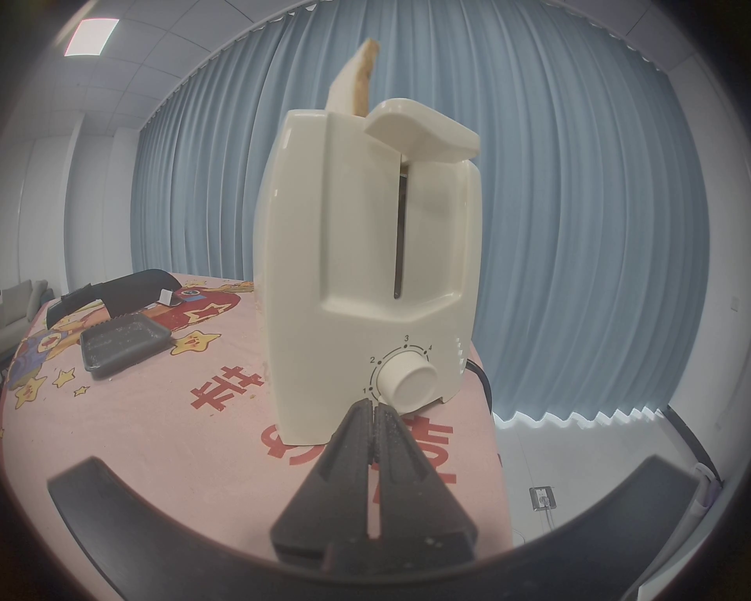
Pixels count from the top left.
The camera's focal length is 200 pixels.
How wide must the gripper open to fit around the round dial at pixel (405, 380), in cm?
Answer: Around 3.0 cm, I'd say.
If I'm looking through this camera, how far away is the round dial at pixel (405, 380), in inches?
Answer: The camera is 3.5 in from the round dial at pixel (405, 380).
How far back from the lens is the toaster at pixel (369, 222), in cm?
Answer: The depth is 8.2 cm.
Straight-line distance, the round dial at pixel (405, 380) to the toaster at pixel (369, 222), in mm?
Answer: I'd say 72 mm.
